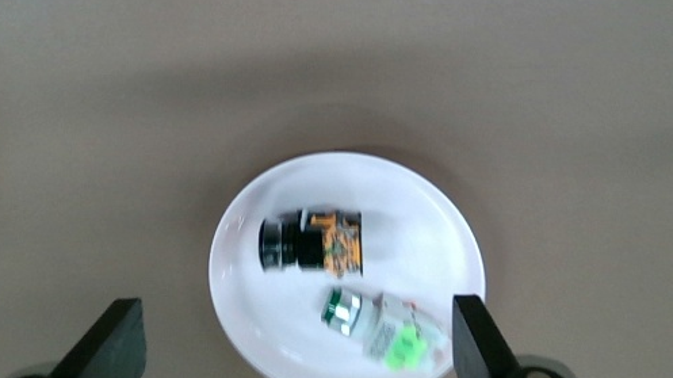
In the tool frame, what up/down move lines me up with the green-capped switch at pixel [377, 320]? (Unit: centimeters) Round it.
Down: 10 cm
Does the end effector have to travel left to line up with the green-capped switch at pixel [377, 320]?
Nope
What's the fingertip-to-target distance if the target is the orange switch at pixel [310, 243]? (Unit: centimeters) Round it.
Roughly 17 cm
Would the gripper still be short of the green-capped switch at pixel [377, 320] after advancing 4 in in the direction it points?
Yep
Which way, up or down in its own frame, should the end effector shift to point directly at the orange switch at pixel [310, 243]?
Down
